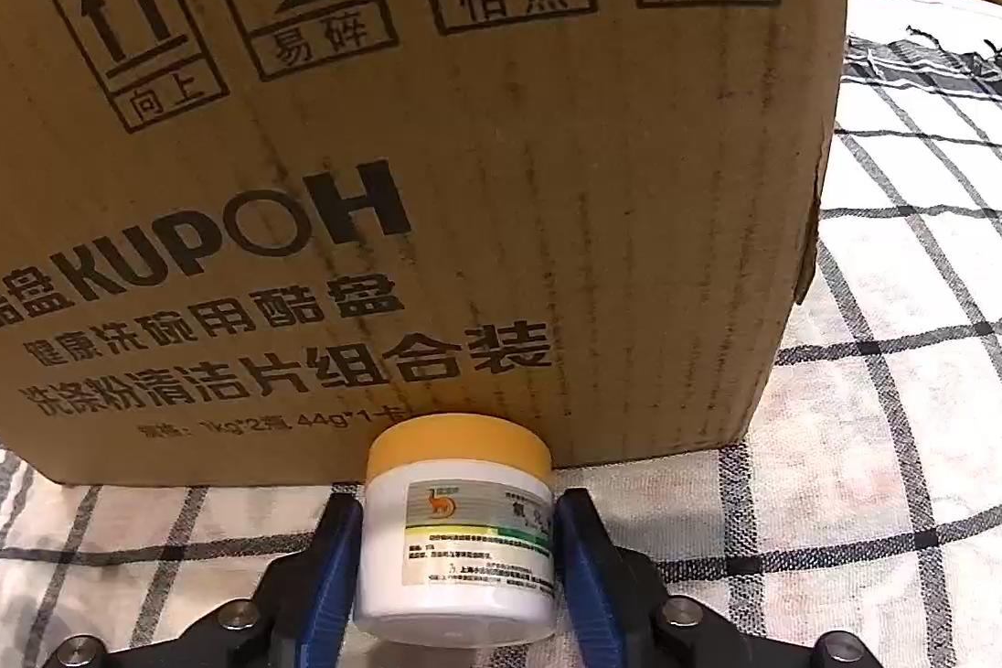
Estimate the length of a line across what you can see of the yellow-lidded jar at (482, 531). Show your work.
Actual size ≈ 3.5 cm
Edges: (364, 526), (551, 534)
Size in the image = sqrt((551 - 364)^2 + (534 - 526)^2) = 187 px
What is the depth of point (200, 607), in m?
0.134
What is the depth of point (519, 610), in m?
0.089
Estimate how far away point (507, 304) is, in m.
0.088
